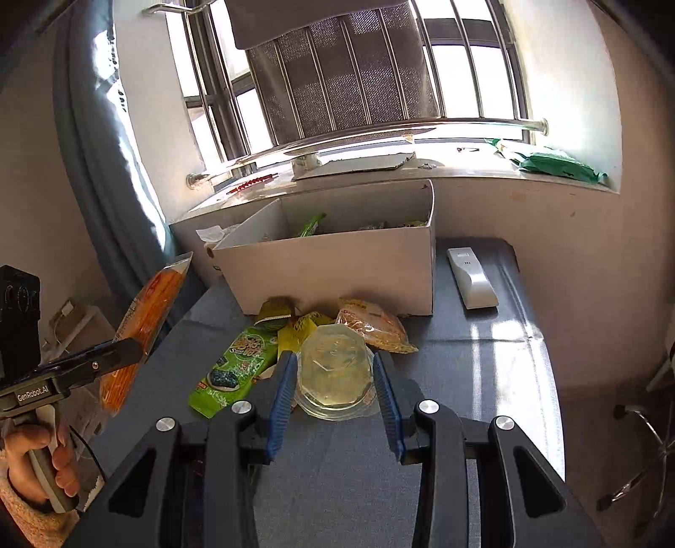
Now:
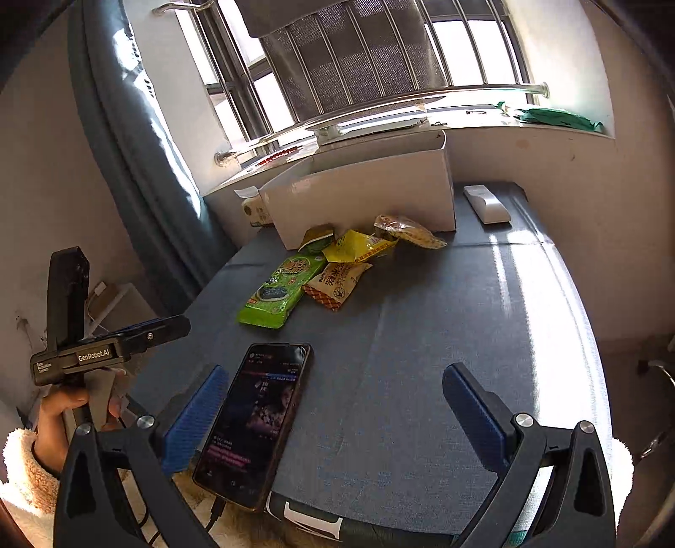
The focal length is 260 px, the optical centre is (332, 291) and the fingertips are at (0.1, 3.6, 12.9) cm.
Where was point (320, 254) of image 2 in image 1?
[276, 335]
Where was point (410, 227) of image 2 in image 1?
[377, 330]
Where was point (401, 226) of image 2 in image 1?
[367, 330]
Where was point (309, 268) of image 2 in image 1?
[263, 352]
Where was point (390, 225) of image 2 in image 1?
[354, 327]
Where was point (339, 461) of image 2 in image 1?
out of view
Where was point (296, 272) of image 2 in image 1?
[249, 356]
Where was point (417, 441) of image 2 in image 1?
out of view
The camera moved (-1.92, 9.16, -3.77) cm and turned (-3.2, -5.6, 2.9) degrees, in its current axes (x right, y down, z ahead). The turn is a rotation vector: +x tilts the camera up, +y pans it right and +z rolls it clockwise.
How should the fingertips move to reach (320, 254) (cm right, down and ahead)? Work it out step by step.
In image 1: (276, 335)
Lens distortion: small
Without the rotation = (276, 335) rotated by (3.2, 5.6, -2.9) degrees = (304, 322)
Parallax in y = 322 - 254 = 68 px
Pixels from centre = 322 - 291 = 31 px
Depth = (focal length × move down - pixels from centre × move ahead) / parallax = (260 × 9.16 - 31 × (-3.77)) / 68 = (2381.6 - (-116.87)) / 68 = 2498.47 / 68 = 36.7 cm
Right of the camera = (x - centre x) × depth / focal length = (320 - 332) × 36.7 / 260 = -1.7 cm
Down from the camera = (y - centre y) × depth / focal length = (254 - 291) × 36.7 / 260 = -5.2 cm
From the fingertips = (right, down, depth) - fingertips = (-1.7, -5.2, 36.7) - (0.1, 3.6, 12.9) = (-1.8, -8.8, 23.8) cm
Is that point where the fingertips would close? no
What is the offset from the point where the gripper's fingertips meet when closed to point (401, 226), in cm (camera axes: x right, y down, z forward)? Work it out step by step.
In image 1: (367, 330)
Lens distortion: small
Without the rotation = (367, 330) rotated by (3.2, 5.6, -2.9) degrees = (395, 313)
Parallax in y = 313 - 226 = 87 px
Pixels from centre = 313 - 291 = 22 px
Depth = (focal length × move down - pixels from centre × move ahead) / parallax = (260 × 9.16 - 22 × (-3.77)) / 87 = (2381.6 - (-82.94)) / 87 = 2464.54 / 87 = 28.3 cm
Right of the camera ≈ 7.9 cm
Down from the camera ≈ -7.4 cm
From the fingertips = (right, down, depth) - fingertips = (7.9, -7.4, 28.3) - (0.1, 3.6, 12.9) = (7.8, -11.0, 15.4) cm
Is that point where the fingertips would close? no
